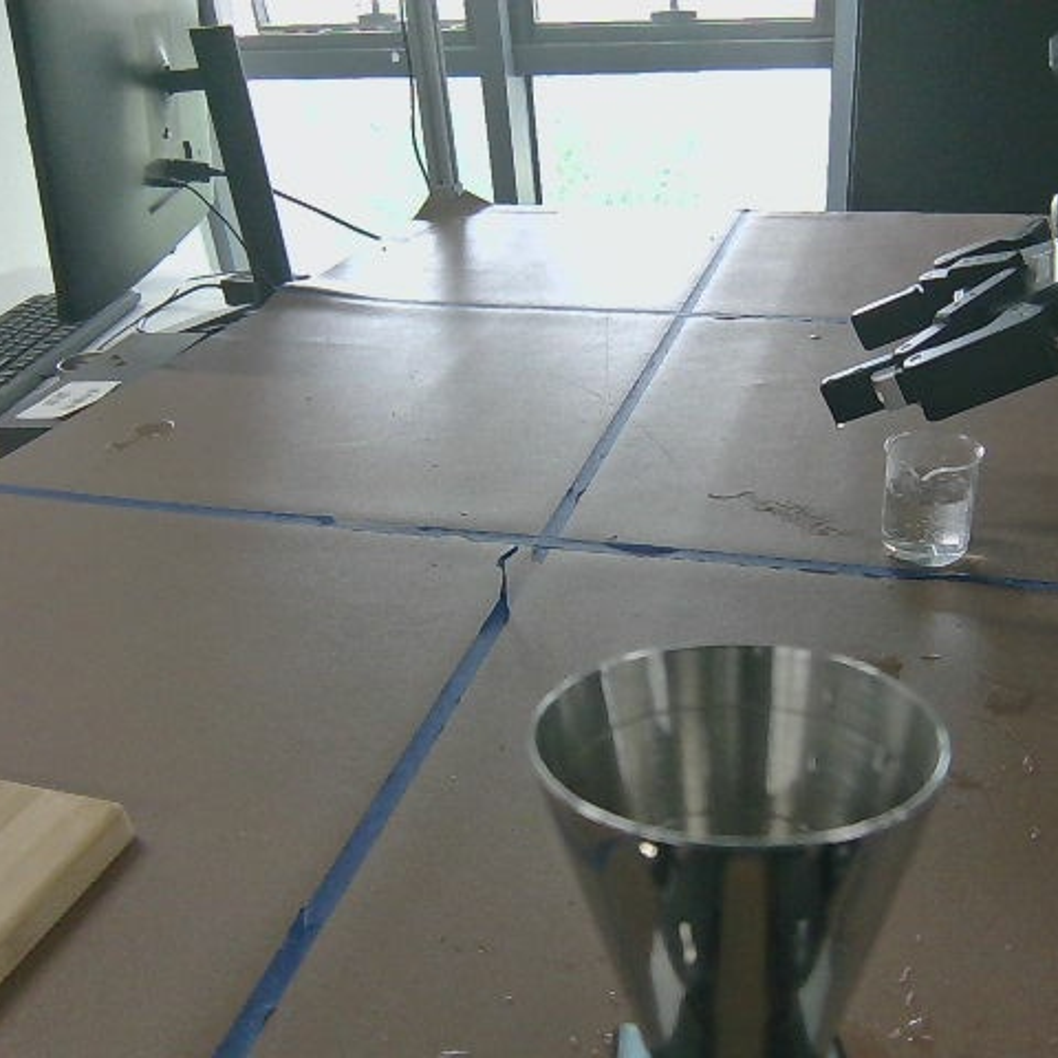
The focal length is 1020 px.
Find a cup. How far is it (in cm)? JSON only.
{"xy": [933, 468], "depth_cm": 55.1}
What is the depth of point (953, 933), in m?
0.344
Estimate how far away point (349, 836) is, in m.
0.390
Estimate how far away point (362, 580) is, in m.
0.546
